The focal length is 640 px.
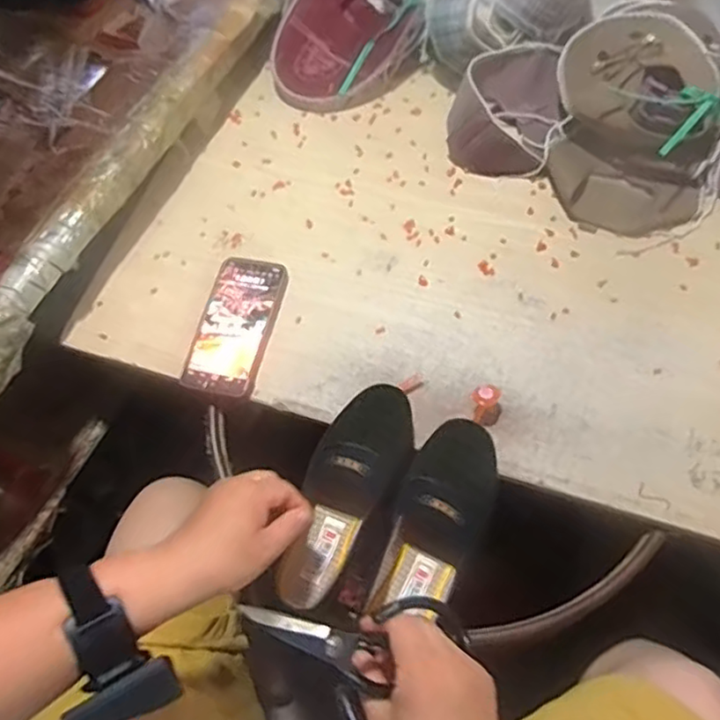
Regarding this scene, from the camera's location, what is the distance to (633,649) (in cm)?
61.8

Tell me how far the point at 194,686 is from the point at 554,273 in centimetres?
56.3

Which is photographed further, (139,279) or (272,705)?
(272,705)

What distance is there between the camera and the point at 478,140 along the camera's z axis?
0.755 metres

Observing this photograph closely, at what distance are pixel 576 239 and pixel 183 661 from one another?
0.608m

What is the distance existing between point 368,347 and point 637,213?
1.134ft

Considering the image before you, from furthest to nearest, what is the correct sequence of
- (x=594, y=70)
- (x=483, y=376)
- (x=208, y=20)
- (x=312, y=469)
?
(x=208, y=20)
(x=594, y=70)
(x=483, y=376)
(x=312, y=469)

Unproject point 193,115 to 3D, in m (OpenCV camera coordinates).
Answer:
(-0.208, -0.304, 0.802)

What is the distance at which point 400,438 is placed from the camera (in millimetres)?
620

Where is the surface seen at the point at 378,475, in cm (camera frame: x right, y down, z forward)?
(1.8, 10.8, 60.1)

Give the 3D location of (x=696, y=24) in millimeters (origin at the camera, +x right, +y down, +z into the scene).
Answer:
(415, -413, 793)

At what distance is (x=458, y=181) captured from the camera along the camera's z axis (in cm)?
78.6

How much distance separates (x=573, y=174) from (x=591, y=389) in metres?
0.273

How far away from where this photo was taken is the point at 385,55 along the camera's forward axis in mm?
847

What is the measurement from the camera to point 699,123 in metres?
0.679

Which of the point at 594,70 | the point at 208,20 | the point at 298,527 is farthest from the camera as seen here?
the point at 208,20

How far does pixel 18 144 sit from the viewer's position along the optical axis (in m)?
0.748

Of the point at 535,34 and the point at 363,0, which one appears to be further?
the point at 363,0

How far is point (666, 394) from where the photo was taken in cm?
64.8

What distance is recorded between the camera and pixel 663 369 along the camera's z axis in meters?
0.661

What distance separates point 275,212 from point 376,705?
567 millimetres

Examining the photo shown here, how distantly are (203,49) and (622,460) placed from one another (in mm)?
680

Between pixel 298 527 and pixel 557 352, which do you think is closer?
pixel 298 527
